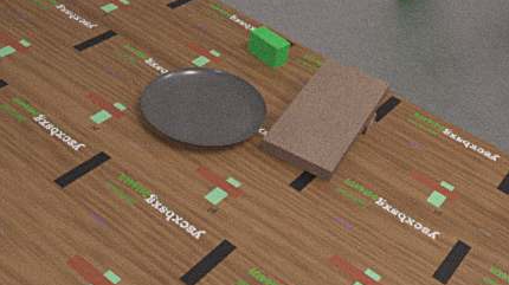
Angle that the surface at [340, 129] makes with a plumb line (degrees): 82°
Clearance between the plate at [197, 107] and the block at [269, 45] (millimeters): 72 mm
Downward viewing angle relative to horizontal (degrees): 40°
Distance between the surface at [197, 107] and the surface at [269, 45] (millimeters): 157 mm
